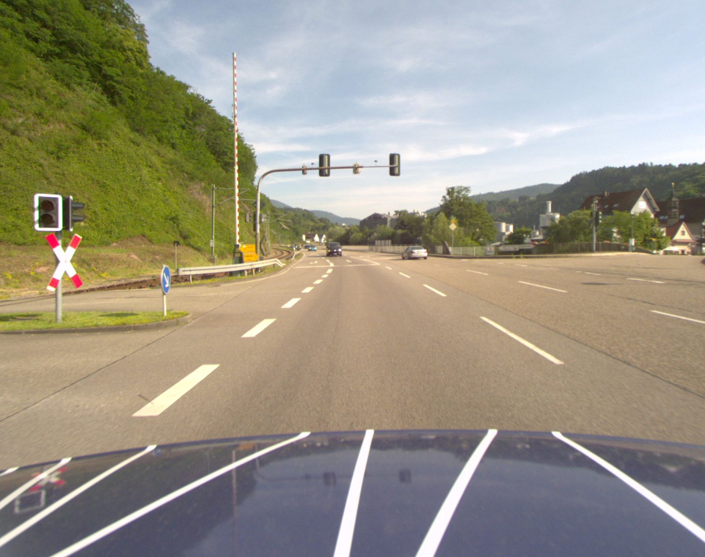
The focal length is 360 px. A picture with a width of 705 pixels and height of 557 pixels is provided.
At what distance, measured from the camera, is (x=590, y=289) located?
11228 mm

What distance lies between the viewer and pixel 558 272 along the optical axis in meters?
16.2

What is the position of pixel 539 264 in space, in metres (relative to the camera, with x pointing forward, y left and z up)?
(21.55, -11.48, 0.88)

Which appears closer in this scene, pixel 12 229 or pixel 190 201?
pixel 12 229

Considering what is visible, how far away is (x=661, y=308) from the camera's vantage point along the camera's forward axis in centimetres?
786

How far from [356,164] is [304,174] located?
3088mm

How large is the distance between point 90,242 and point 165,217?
10.3 meters

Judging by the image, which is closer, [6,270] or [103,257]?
[6,270]

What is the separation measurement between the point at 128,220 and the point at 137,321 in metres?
27.7

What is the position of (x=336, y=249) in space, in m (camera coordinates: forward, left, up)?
(49.16, 1.97, 3.96)

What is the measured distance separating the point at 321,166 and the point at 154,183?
27.4 metres

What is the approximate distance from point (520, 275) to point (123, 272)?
78.0ft

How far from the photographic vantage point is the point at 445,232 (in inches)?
1674

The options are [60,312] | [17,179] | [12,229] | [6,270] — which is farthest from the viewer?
[17,179]

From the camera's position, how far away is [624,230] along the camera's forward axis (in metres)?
59.2

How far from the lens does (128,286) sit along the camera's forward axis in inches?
737

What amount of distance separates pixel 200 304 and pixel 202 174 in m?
46.6

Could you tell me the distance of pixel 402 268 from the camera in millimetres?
22921

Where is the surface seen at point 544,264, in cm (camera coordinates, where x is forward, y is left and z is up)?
(2164, -1186, 89)

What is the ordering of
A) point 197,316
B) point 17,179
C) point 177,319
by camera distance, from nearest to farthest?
point 177,319 → point 197,316 → point 17,179

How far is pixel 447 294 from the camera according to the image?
11.3 m

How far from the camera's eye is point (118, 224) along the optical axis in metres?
30.3
